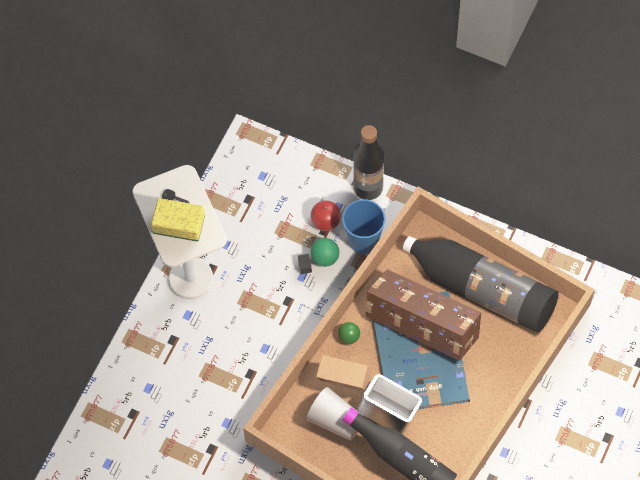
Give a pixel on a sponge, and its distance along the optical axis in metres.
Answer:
[178,219], 3.529 metres

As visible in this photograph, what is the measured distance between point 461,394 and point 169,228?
0.651 m

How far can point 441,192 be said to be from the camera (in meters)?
4.925

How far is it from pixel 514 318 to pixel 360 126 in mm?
1400

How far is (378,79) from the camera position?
506.6cm

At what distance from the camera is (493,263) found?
3.733m

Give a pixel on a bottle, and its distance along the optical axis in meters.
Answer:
(398,450), 3.591 meters

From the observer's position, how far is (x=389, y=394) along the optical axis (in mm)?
3697

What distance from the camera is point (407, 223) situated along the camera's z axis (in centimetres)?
386.7

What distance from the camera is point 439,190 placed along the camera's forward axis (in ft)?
16.167

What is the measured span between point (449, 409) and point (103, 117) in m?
1.668

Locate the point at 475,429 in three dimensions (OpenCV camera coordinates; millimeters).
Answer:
(293, 358, 3696)

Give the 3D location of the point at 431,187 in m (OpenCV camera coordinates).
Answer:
(0.281, -0.132, 4.932)

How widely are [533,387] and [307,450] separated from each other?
443 millimetres

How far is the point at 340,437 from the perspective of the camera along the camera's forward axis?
3694 millimetres

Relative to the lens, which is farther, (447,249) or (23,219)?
(23,219)

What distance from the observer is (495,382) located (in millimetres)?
3736

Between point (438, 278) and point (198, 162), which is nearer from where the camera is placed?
point (438, 278)
